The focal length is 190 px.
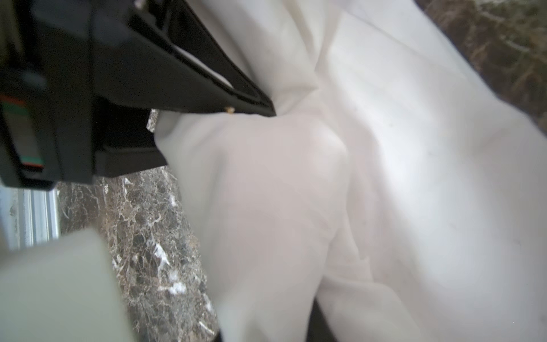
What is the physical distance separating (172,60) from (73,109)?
0.108 ft

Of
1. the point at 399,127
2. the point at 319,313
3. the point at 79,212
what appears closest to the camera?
the point at 319,313

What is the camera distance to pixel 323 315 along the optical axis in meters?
0.065

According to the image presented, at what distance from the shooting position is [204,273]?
5.71 inches

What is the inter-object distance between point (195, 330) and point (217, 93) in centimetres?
15.8

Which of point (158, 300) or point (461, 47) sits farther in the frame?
point (158, 300)

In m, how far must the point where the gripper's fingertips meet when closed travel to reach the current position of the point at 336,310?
0.035

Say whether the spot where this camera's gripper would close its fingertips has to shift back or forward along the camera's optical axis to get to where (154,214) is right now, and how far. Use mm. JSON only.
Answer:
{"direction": "forward", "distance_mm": 73}

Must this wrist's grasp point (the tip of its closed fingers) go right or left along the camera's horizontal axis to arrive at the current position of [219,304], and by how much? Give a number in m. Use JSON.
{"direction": "left", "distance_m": 0.020}

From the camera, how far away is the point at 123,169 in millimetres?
84

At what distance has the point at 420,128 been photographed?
0.317 ft

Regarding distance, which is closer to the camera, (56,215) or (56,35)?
(56,35)

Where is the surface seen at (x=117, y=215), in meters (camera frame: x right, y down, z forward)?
(-0.147, 0.039, 0.183)

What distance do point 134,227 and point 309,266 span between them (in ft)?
0.555

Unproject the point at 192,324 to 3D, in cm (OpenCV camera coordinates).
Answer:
(-5.9, 10.7, 14.4)

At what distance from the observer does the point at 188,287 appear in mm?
148

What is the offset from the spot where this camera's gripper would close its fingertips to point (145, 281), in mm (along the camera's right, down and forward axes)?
(-108, 37, 68)

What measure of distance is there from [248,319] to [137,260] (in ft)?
0.506

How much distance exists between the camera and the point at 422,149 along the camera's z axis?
0.094 meters

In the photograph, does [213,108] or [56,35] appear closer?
[56,35]

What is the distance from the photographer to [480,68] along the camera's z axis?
0.333 feet

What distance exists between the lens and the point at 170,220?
161 millimetres

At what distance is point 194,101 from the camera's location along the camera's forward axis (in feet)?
0.254

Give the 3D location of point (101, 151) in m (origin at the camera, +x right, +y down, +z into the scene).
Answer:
(-0.065, -0.007, 0.072)

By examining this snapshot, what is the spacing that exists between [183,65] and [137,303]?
0.622ft

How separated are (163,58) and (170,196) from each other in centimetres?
12.7

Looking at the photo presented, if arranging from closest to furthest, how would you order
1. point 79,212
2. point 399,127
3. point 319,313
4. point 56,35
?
point 56,35
point 319,313
point 399,127
point 79,212
